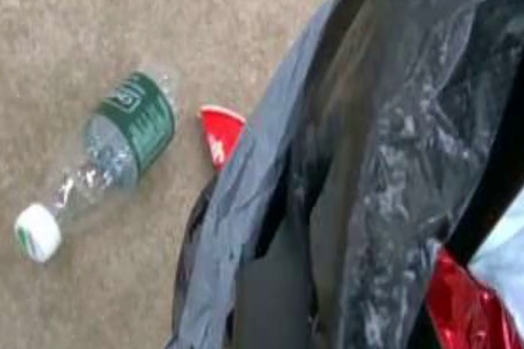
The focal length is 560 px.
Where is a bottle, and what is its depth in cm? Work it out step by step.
Pixel: (127, 131)
Edges: (70, 139), (132, 190)
Span in the image = √((132 − 70)² + (190 − 139)²) = 80 px
True span ≈ 6.7 cm
Depth = focal length × true span ÷ span in the image = 560 × 6.7 ÷ 80 = 46.9 cm
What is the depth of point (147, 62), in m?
0.572
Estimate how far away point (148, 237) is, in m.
0.512
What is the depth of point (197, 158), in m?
0.569
